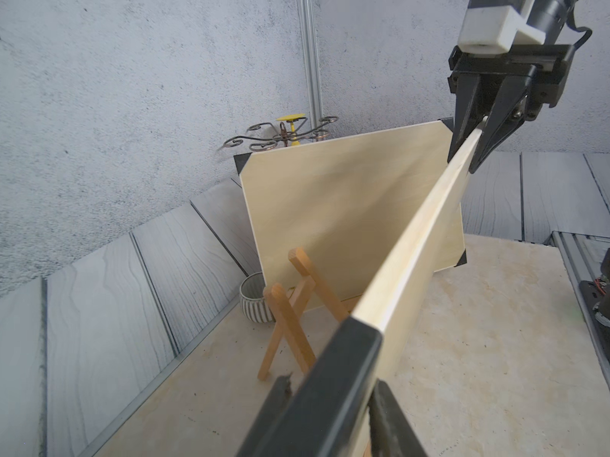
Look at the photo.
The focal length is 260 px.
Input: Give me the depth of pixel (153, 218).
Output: Maybe 489 millimeters.
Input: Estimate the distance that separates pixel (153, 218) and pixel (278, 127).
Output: I'd say 420 millimeters.
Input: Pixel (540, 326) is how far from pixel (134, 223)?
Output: approx 756 millimeters
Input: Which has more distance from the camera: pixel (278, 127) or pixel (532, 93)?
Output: I'd go with pixel (278, 127).
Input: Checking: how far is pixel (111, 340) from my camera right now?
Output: Around 432 millimeters.
